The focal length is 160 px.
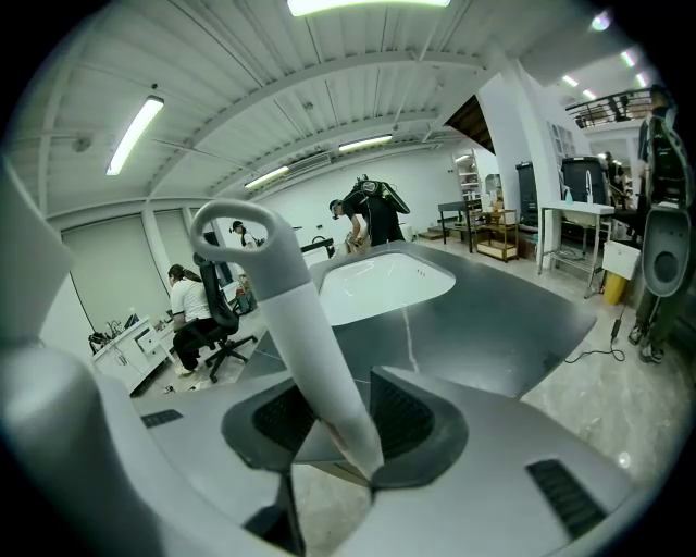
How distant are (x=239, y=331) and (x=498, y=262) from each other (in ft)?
12.229

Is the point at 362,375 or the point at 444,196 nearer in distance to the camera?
the point at 362,375

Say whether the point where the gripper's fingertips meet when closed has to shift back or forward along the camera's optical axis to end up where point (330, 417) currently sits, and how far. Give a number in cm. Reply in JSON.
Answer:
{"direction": "back", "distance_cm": 3.1}

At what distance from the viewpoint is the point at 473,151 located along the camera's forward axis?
294.2 centimetres

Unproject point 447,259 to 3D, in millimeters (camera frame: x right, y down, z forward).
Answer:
(265, -70, 396)

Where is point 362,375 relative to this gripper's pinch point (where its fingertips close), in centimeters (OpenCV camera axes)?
(2.3, 4.2, 5.3)

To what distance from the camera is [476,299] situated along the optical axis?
0.695 feet

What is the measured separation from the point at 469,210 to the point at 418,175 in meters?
2.635

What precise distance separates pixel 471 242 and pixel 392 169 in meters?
3.086

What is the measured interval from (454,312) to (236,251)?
249 mm

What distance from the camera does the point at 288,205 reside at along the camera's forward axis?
14.345 ft

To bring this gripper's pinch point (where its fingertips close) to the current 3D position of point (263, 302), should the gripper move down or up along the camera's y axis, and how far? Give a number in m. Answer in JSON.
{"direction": "up", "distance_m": 0.045}

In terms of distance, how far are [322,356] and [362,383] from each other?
10.9cm

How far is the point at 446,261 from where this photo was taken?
384 mm

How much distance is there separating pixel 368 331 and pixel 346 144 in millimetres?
3965

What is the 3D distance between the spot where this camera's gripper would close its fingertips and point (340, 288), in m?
0.342

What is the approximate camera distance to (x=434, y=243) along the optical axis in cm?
346.3

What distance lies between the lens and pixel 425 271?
42.5 centimetres

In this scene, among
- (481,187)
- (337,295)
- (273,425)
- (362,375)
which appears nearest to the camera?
(273,425)

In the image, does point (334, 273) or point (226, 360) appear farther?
point (226, 360)

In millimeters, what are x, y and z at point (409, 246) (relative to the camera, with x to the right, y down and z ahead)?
(251, -160, 638)

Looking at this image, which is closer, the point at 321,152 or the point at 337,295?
the point at 337,295

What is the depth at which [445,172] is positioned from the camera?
375.1 centimetres

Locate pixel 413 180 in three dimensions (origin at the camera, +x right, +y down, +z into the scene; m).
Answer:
(1.839, -2.947, 3.951)

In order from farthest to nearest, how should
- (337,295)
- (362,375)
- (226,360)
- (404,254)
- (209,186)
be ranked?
1. (209,186)
2. (226,360)
3. (404,254)
4. (337,295)
5. (362,375)

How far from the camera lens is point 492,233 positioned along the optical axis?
215.5 centimetres

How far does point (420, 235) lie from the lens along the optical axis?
14.131ft
